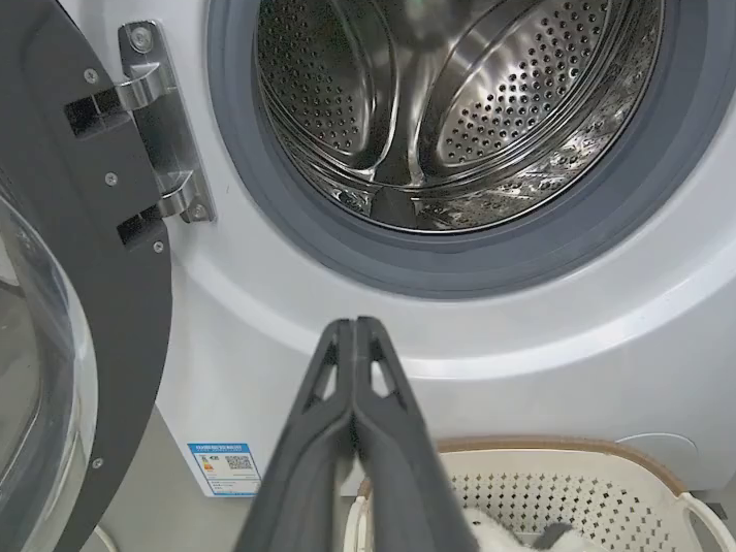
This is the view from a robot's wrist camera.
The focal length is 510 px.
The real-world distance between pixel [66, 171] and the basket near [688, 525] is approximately 54.7 cm.
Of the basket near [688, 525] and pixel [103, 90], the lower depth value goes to pixel [103, 90].
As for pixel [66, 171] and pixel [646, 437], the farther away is pixel [646, 437].
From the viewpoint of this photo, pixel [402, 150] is 72.1 cm away.
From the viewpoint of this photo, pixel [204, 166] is 37.1 cm away.
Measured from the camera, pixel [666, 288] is 41.4 cm away.
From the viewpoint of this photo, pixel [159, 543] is 59.7 cm away.
